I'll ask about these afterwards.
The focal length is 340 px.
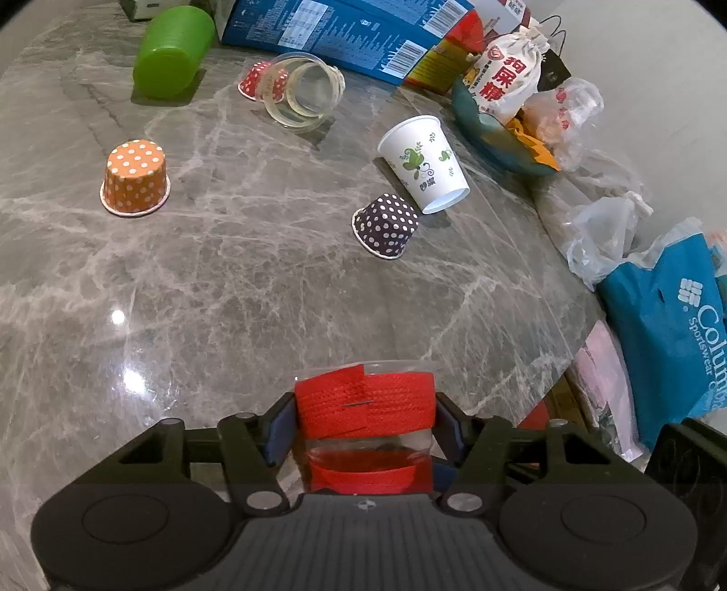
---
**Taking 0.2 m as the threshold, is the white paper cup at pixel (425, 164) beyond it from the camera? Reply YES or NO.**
YES

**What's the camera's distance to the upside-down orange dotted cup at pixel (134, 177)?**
About 0.142 m.

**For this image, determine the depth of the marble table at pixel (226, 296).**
0.176 m.

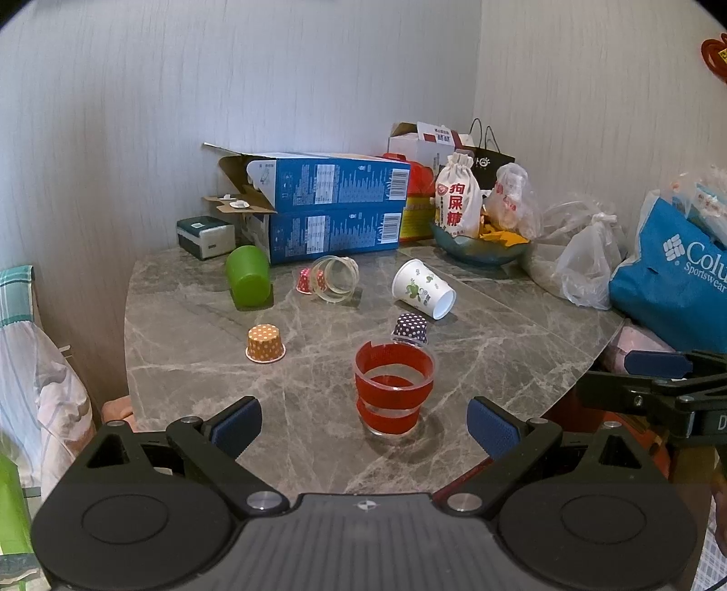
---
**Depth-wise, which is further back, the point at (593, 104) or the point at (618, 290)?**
That would be the point at (593, 104).

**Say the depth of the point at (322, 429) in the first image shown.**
It's 0.123 m away.

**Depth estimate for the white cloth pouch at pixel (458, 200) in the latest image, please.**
I'd say 0.654 m.

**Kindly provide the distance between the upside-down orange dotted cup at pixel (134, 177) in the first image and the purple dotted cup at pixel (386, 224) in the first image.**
It comes to 0.168 m.

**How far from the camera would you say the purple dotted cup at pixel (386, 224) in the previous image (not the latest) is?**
It's 0.233 m away.

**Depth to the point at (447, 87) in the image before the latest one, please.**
Approximately 0.527 m.

